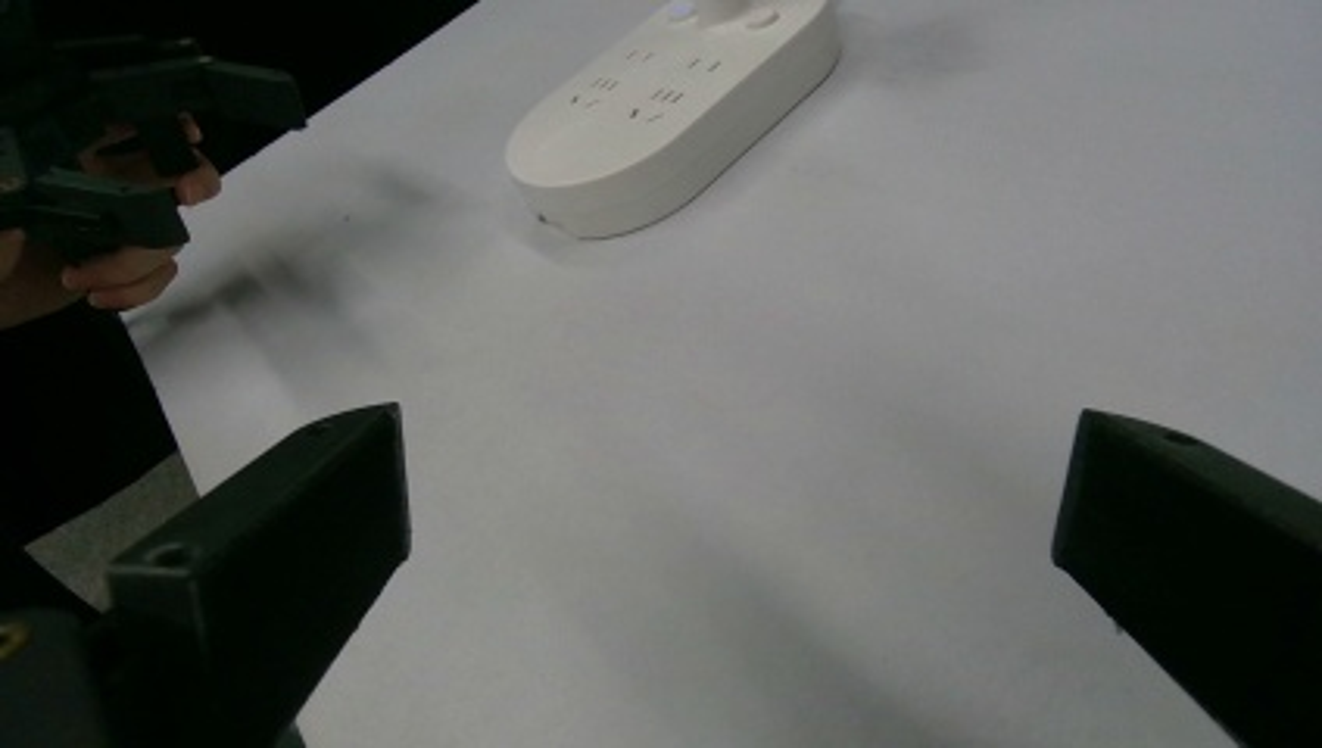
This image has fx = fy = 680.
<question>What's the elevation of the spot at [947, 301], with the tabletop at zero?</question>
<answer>Roughly 0.0 centimeters</answer>
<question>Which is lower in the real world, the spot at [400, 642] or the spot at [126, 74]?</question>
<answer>The spot at [400, 642]</answer>
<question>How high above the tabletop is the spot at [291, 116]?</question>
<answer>Roughly 7.2 centimeters</answer>
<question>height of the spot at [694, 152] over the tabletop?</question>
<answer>Roughly 2.0 centimeters</answer>
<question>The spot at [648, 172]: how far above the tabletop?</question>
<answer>Roughly 2.5 centimeters</answer>
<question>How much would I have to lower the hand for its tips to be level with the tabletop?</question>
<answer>Roughly 8.1 centimeters</answer>
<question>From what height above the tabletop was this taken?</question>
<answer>Roughly 17.0 centimeters</answer>
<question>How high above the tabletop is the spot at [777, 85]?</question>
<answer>Roughly 1.7 centimeters</answer>
